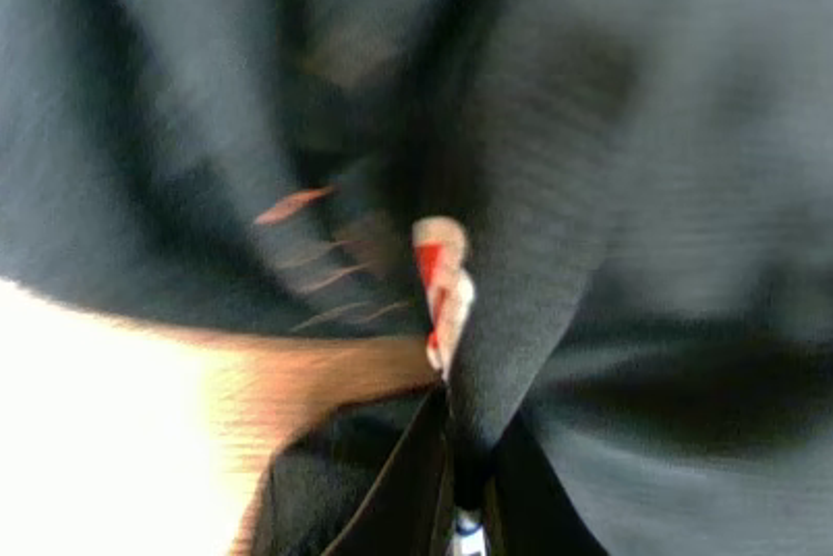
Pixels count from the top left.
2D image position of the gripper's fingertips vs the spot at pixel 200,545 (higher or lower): Higher
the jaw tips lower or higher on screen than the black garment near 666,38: Lower
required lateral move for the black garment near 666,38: Right
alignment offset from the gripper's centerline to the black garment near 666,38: Right 1.3 in; up 1.7 in
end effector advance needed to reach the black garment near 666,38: 1.8 in
